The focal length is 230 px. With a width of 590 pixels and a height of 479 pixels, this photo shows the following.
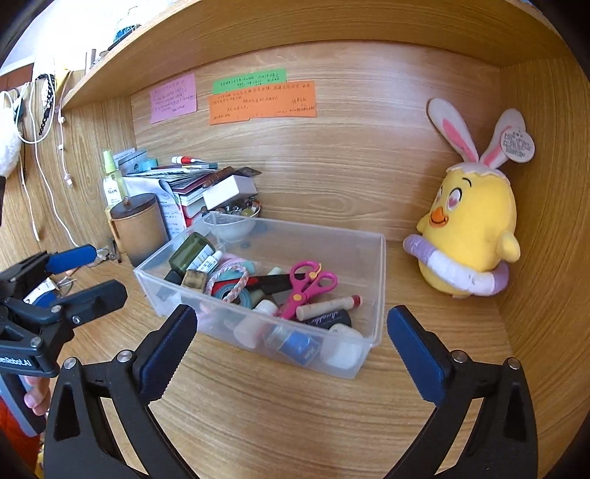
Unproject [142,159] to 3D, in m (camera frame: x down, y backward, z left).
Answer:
(-0.209, -0.444, 0.362)

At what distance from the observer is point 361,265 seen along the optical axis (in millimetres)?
295

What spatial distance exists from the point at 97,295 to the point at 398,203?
406mm

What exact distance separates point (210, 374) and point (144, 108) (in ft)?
1.889

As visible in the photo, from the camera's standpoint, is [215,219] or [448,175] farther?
[215,219]

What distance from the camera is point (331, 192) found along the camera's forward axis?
0.385 m

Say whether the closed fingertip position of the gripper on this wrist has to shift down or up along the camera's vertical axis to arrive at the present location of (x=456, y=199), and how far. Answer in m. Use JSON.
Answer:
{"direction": "up", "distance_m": 0.090}

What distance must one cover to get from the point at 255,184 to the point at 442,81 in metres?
0.384

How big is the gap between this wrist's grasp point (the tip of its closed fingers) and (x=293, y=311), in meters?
0.108

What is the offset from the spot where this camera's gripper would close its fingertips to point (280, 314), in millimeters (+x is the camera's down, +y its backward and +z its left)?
(37, -103, 12)

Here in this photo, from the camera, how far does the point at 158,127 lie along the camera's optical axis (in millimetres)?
417

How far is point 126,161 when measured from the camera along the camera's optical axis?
14.98 inches

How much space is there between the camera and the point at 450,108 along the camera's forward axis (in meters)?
0.218

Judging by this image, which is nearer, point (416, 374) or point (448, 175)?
point (416, 374)

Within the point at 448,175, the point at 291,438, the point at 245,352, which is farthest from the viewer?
the point at 448,175

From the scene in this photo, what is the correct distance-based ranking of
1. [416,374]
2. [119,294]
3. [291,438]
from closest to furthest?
[416,374]
[119,294]
[291,438]

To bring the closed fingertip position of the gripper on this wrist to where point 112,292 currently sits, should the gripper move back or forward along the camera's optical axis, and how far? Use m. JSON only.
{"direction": "back", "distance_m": 0.028}

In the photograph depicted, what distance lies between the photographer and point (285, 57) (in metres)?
0.280

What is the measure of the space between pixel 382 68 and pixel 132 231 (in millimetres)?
470

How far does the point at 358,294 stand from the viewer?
28.4 cm

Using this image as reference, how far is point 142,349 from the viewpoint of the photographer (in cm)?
6.7

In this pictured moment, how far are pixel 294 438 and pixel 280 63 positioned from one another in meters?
0.484

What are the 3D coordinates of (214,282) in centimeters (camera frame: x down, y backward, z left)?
(4.2, -24.1, 8.4)

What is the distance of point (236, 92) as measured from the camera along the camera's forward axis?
33.6 centimetres

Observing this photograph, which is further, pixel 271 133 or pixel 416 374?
pixel 271 133

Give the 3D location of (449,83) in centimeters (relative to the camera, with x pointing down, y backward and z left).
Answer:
(-24.8, -21.7, -24.3)

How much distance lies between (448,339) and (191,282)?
0.981ft
